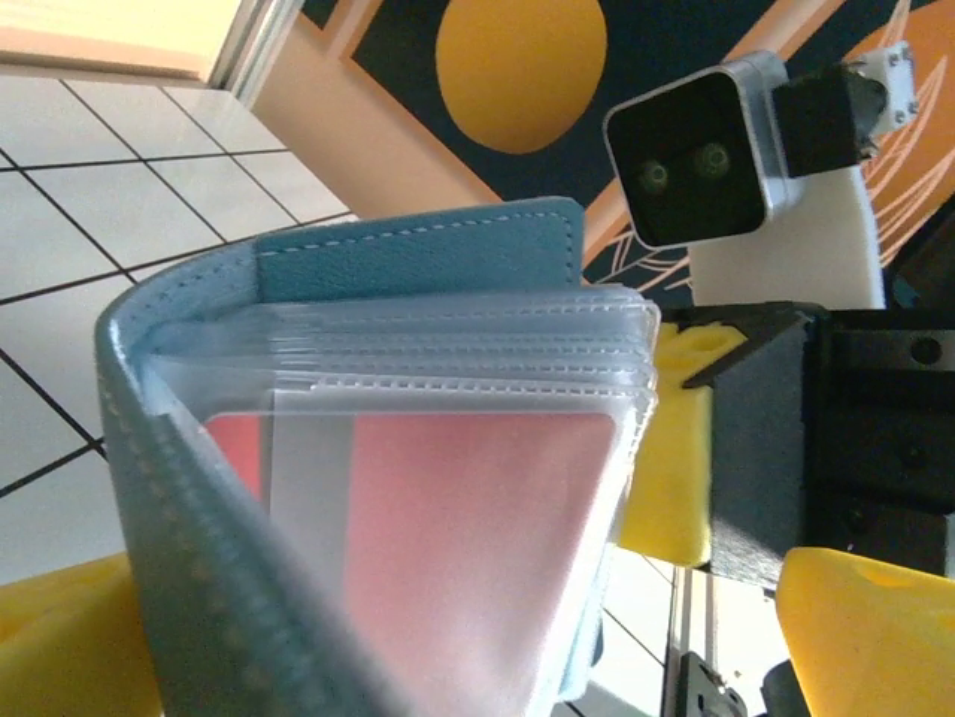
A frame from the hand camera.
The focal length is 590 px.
What's the sideways correction so the jaws line up with the holder at (420, 262), in m?
=> Left: 0.010 m.
Up or down from the gripper's aim in the wrist cam: how far to the holder at (420, 262), in m?
=> Up: 0.045 m.
How far must I push the gripper forward so the fingertips line up with the holder at (420, 262), in m?
=> About 0.021 m.
